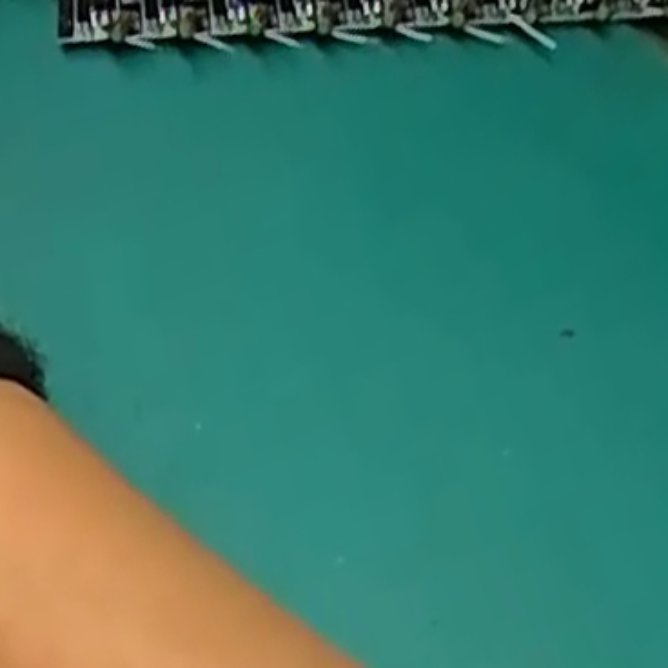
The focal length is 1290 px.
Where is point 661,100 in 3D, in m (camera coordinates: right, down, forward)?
(0.072, -0.052, 0.292)

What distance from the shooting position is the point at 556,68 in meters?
0.293

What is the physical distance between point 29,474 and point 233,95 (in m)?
0.147

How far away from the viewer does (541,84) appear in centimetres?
28.9

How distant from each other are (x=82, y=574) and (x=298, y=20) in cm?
18.2

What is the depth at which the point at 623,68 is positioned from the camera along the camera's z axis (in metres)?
0.298

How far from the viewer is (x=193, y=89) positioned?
0.934ft

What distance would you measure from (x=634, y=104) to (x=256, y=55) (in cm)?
8.4

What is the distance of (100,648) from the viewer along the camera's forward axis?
138 millimetres

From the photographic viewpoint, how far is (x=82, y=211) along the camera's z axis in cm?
27.4

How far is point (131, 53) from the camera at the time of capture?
292 mm

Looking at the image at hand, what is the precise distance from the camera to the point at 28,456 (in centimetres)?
15.7

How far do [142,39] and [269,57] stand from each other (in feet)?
0.098

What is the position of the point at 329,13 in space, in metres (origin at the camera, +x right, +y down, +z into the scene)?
(-0.001, -0.074, 0.297)

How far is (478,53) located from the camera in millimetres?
296

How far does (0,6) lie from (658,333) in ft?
0.545

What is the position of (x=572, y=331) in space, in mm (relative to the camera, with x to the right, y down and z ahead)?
(44, -1, 249)
